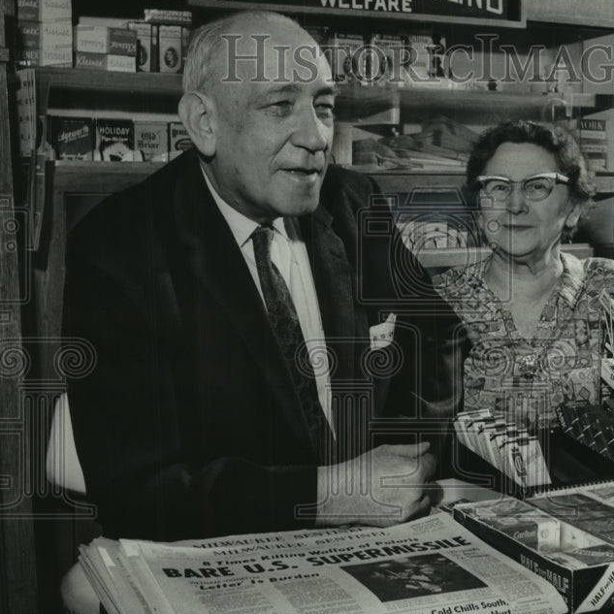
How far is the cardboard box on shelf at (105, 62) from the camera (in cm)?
230.7
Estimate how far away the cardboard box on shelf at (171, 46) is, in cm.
232.0
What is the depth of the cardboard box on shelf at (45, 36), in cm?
226.4
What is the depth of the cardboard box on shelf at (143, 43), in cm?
231.4
